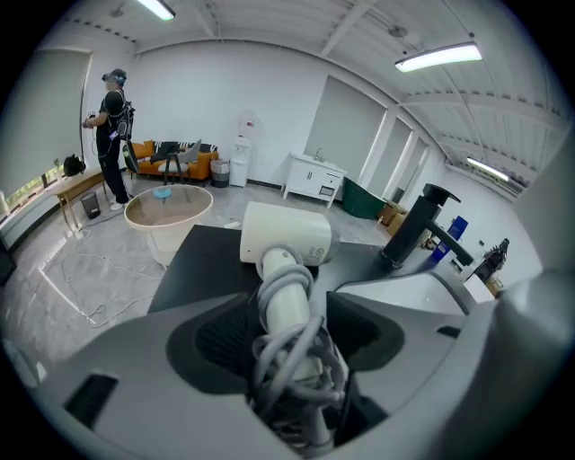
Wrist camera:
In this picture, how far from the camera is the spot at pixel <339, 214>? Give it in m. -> 2.51 metres
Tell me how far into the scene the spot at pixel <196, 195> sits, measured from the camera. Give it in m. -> 0.98 metres
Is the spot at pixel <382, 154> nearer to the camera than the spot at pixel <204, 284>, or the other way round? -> The spot at pixel <204, 284>
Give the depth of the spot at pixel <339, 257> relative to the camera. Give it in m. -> 0.22 metres
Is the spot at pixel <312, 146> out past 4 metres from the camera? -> No
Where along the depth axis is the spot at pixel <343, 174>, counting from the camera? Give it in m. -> 2.28 metres
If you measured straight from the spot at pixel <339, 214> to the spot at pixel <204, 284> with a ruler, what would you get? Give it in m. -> 2.63 metres
